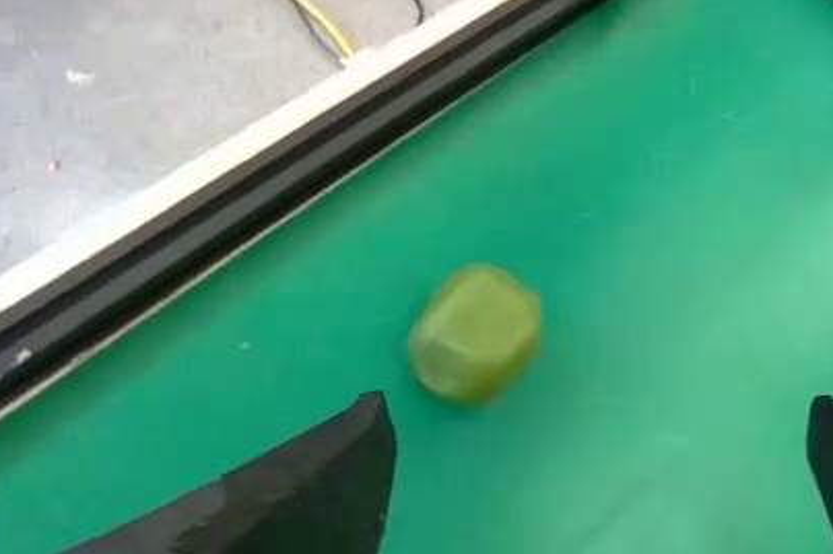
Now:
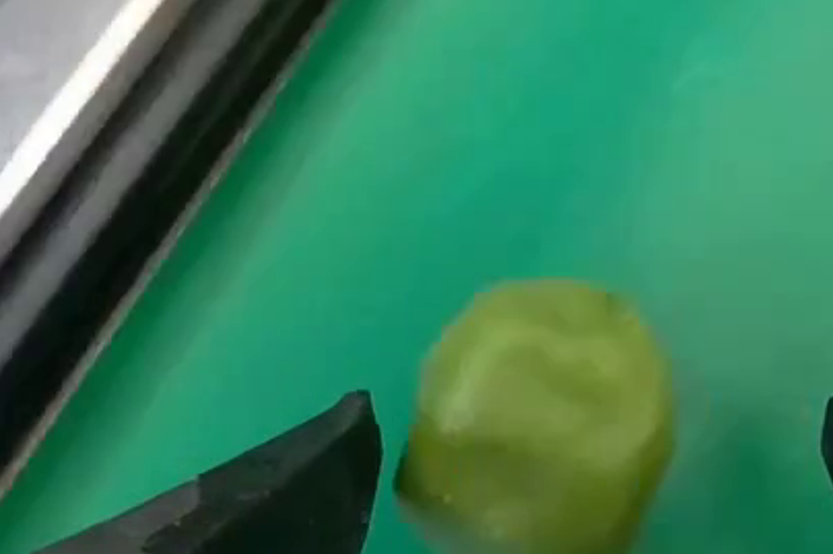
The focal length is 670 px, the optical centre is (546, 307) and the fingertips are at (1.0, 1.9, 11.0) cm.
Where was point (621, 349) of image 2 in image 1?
[517, 306]
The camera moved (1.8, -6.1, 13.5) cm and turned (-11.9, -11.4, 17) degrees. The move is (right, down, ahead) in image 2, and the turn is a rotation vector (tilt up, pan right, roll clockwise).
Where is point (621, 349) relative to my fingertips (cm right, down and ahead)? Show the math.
Match in image 1: (517, 306)
Lens distortion: small
With the camera's turn undone = (517, 306) rotated by (11.9, 11.4, -17) degrees = (630, 154)
Shift in y = 154 - 349 = -195 px
Pixels from centre = 154 - 307 = -153 px
Depth = (focal length · move down - pixels from centre · move ahead) / shift = (670 · (-6.1) - (-153) · 13.5) / (-195) = (-4087 - (-2065.5)) / (-195) = -2021.5 / (-195) = 10.4 cm
Right of the camera = (x - centre x) · depth / focal length = (621 - 546) · 10.4 / 670 = 1.2 cm
Down from the camera = (y - centre y) · depth / focal length = (349 - 307) · 10.4 / 670 = 0.7 cm
From the fingertips = (right, down, depth) - fingertips = (1.2, 0.7, 10.4) - (1.0, 1.9, 11.0) = (0.2, -1.2, -0.6) cm
Between the fingers? maybe
